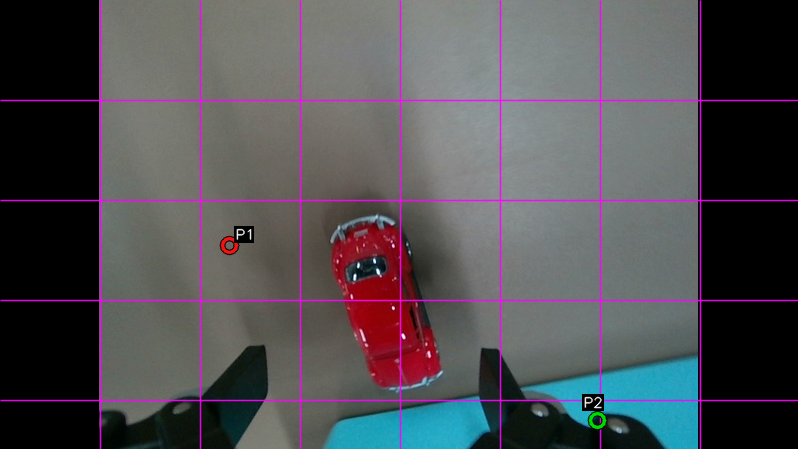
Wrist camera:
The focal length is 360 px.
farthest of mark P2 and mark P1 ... Mark P1.
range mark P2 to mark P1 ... 0.210 meters.
